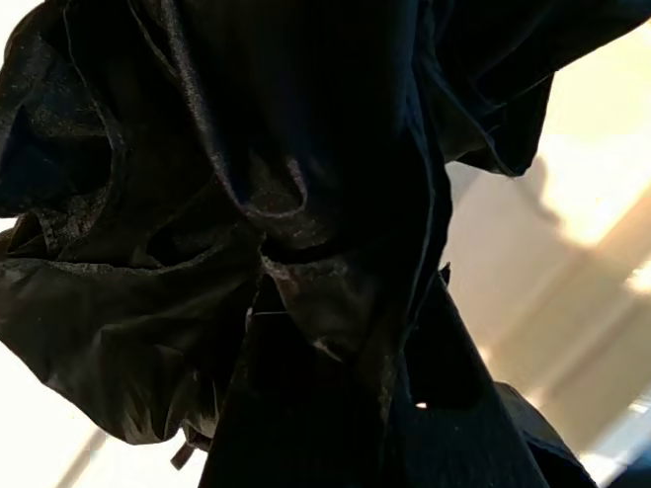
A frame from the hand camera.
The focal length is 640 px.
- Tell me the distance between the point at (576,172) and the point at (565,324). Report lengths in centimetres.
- approximately 9.1 cm
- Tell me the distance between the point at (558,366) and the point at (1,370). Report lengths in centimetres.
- approximately 30.2 cm
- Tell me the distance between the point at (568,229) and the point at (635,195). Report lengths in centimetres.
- approximately 4.3 cm
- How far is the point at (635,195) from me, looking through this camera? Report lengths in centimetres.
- approximately 39.3 cm
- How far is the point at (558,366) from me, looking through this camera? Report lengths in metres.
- approximately 0.371 m
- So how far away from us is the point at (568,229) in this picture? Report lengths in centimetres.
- approximately 40.0 cm
